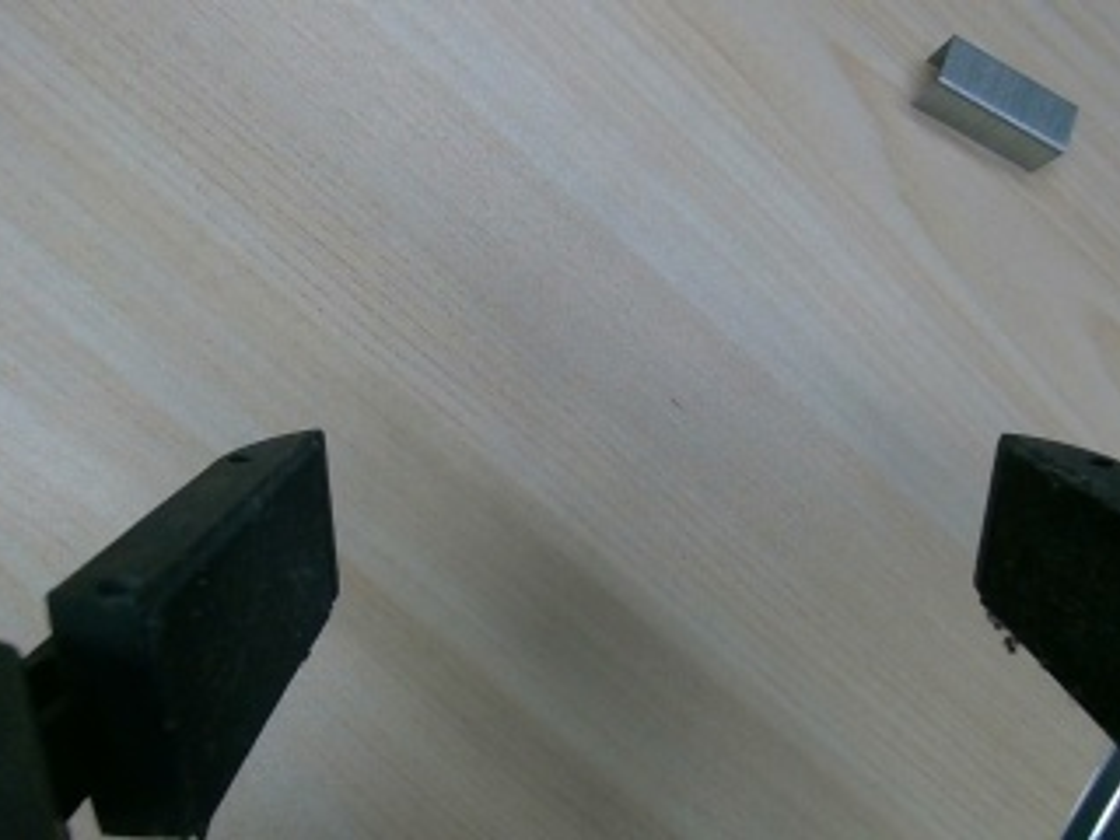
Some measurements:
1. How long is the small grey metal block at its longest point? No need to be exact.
34 mm.
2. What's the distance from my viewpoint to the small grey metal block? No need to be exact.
164 mm.
